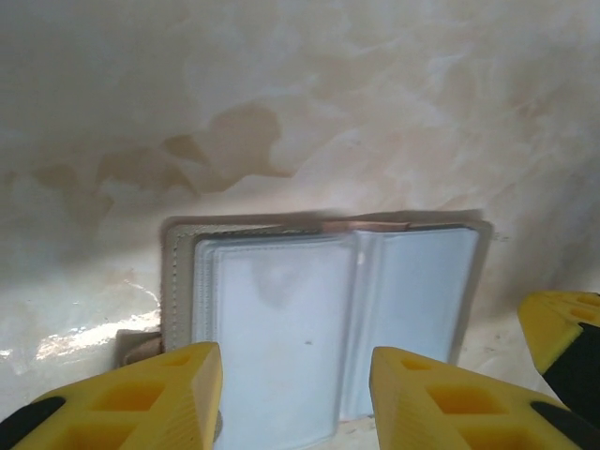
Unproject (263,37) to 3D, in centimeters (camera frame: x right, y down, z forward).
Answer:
(-1.0, -6.2, 11.9)

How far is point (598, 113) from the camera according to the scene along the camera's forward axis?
0.702 feet

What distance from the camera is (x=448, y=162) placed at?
0.17m

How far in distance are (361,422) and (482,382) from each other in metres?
0.14

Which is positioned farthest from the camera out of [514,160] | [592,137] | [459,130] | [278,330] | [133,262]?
[592,137]

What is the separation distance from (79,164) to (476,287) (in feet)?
0.65

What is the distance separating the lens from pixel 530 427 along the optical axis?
0.187ft

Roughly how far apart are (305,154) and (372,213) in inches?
1.67

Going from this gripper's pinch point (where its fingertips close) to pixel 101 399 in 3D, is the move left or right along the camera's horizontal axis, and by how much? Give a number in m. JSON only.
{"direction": "left", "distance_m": 0.035}

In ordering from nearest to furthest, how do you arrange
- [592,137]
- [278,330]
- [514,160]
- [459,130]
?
[278,330] < [459,130] < [514,160] < [592,137]

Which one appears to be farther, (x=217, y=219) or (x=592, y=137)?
(x=592, y=137)

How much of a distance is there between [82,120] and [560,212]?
25.5cm

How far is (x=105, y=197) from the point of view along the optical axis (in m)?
0.11

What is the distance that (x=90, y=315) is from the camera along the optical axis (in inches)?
4.68

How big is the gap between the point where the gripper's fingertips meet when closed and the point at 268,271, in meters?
0.05

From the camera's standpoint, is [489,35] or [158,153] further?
[489,35]

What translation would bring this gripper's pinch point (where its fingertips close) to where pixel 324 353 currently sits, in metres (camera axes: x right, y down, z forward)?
(0.012, 0.019, 0.064)

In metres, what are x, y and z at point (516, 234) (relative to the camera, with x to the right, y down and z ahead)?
(0.128, 0.004, 0.211)

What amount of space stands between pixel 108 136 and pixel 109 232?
2.9cm

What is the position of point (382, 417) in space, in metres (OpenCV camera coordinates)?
(0.020, 0.043, 0.084)

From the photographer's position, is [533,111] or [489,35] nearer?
[489,35]

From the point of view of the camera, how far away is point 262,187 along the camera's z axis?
5.25 inches

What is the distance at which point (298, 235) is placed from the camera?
0.454 ft

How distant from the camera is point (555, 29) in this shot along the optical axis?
179 mm

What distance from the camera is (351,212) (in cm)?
15.4

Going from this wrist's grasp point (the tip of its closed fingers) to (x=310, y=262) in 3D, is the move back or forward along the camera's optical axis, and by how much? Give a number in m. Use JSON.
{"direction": "forward", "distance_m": 0.048}

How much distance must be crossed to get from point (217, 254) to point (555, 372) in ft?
0.59
